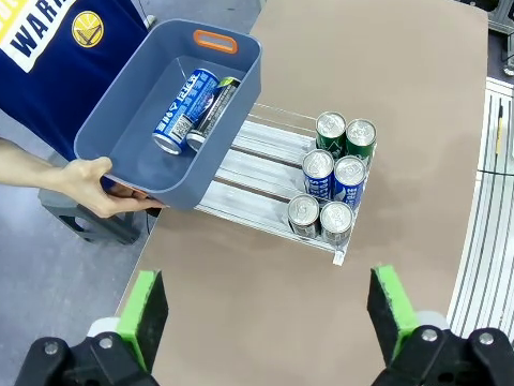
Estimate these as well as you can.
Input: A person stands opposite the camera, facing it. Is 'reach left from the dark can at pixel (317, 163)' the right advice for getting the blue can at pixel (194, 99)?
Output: No
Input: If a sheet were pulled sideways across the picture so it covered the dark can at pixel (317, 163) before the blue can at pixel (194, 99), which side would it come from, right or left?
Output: Right
